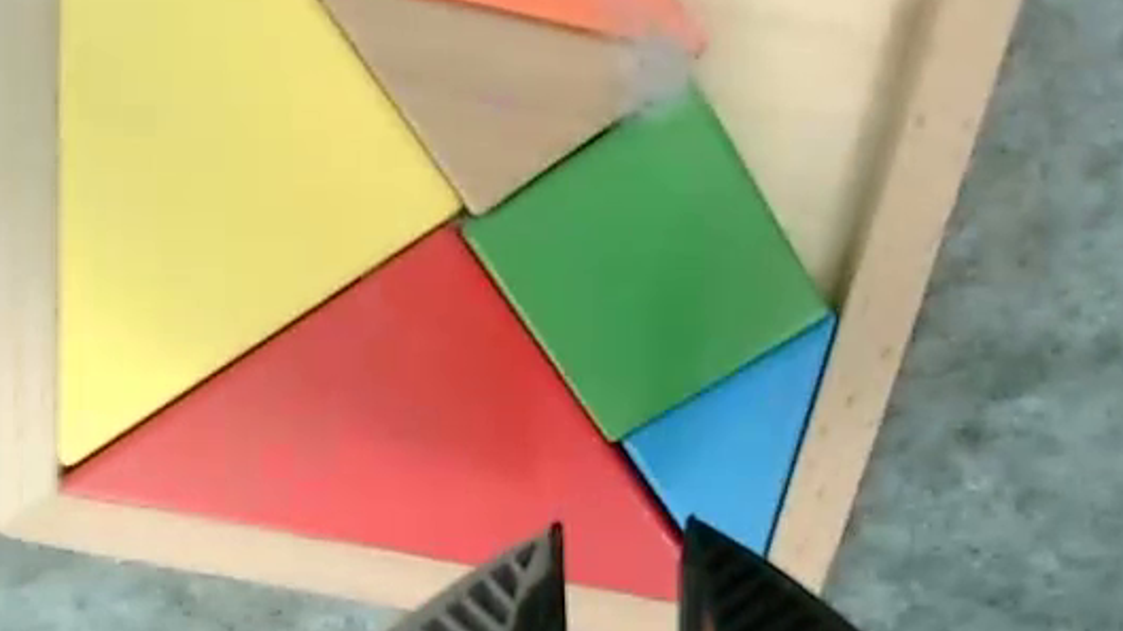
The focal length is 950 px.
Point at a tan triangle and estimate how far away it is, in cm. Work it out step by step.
Location: (478, 79)
Endpoints: (460, 195), (497, 14)
Apparent span = √((497 − 460)² + (195 − 14)²) = 185 px
Actual span ≈ 2.1 cm
Distance = focal length × actual span ÷ apparent span = 950 × 2.1 ÷ 185 = 10.8 cm
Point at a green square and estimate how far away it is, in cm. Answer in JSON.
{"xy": [635, 258], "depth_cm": 12.4}
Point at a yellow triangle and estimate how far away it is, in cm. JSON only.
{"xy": [202, 164], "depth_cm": 11.4}
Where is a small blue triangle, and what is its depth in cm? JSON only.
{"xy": [731, 442], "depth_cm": 14.0}
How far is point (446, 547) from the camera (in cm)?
14.4
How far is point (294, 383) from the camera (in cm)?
12.7
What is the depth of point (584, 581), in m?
0.15
